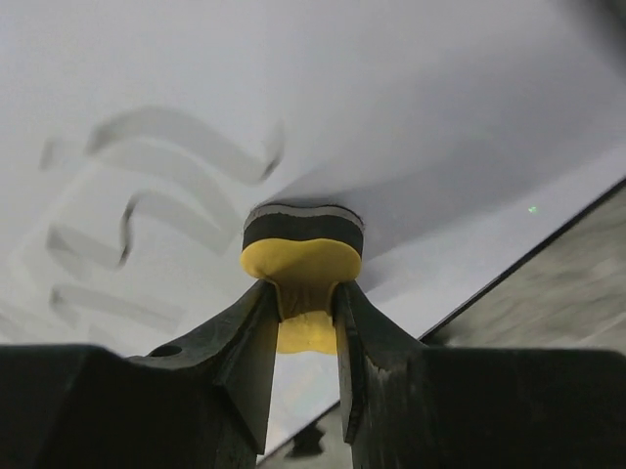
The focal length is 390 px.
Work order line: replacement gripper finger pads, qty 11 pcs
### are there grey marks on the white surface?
Yes, on the left side

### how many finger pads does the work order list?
11 pcs

### Order the spot at pixel 440,314 and the spot at pixel 444,202 by distance to the camera: which is closest?
The spot at pixel 444,202

### am i right that the spot at pixel 599,128 is further from camera than the small yellow eraser seen at 301,259
Return a boolean.
True

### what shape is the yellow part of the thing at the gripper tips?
Pinched in the middle, like an hourglass

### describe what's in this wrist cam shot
Two dark gripper fingers hold a small yellow item with a black and grey end over a white surface with blurry grey marks.

